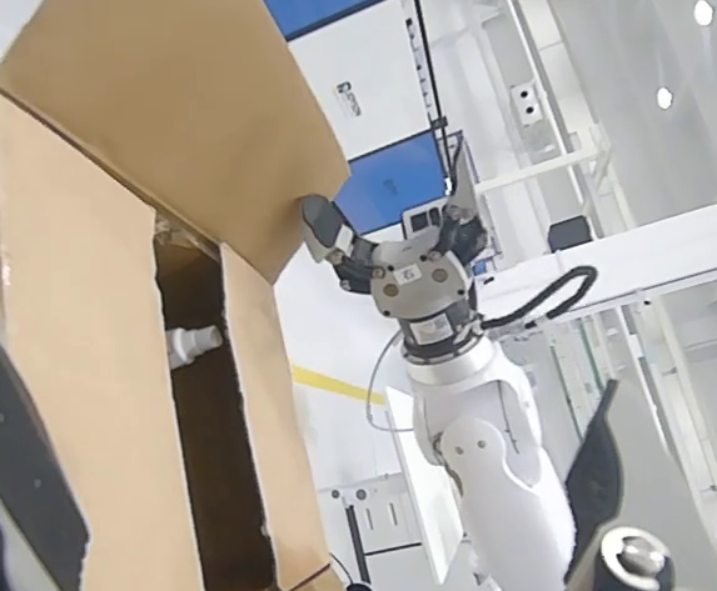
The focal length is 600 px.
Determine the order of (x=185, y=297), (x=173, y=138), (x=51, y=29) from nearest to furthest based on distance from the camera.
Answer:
(x=51, y=29) < (x=173, y=138) < (x=185, y=297)

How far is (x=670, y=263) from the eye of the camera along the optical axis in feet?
16.392

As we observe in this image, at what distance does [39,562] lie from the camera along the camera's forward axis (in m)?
0.077

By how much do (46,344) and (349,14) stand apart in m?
3.111

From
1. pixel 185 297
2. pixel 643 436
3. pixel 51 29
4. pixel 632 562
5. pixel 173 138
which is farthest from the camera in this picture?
pixel 185 297

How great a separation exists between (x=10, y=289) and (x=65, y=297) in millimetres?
32

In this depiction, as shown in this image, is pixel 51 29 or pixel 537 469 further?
pixel 537 469

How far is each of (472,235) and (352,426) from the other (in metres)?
3.522

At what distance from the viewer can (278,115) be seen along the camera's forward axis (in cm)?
39.5

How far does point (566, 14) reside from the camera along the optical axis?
6502 mm

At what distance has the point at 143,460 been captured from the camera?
0.841 ft

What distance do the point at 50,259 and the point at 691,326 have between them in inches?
273.57

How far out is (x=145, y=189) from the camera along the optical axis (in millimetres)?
335

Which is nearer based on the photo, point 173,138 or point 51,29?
point 51,29

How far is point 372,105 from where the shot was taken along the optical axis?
3.678m

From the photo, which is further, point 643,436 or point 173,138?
point 173,138

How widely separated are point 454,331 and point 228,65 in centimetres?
25.2

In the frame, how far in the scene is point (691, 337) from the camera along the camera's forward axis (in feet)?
20.455

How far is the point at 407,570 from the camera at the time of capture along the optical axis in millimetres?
3143

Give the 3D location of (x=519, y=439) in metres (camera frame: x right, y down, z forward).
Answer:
(0.134, 0.120, 0.500)

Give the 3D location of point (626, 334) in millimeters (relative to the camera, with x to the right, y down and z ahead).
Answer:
(2792, 422, 6487)

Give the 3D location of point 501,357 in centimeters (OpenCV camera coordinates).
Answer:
(11.6, 5.2, 49.9)

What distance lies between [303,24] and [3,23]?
1.705 m
